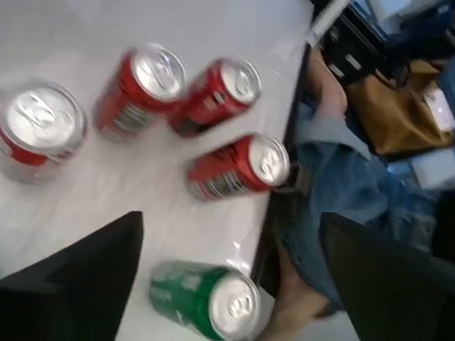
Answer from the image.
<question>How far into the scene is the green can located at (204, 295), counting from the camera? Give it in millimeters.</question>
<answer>Roughly 266 mm.</answer>
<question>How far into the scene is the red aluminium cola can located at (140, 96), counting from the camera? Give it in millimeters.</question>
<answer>Roughly 264 mm.</answer>
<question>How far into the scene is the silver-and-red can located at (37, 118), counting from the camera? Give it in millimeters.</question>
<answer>Roughly 210 mm.</answer>
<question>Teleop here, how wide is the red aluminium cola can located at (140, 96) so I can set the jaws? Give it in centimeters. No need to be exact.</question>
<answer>Looks like 6 cm.</answer>
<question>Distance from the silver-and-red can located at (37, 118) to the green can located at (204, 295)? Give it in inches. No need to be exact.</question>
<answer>Best guess: 8 in.</answer>
